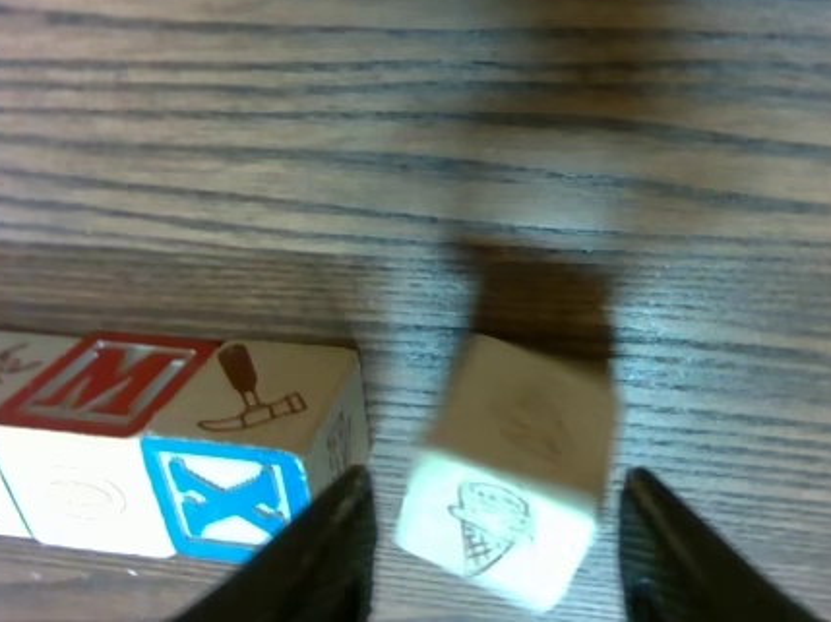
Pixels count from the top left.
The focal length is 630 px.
Input: In standard image pixel coordinates, would the check x(the white ice-cream block located at (506, 489)) > x(the blue-sided block located at (231, 487)) pass?
Output: yes
Input: If this photo were flipped top-to-bottom, would the blue-sided block located at (231, 487) appear to the left or right of the white ice-cream block located at (506, 489)?
Output: left
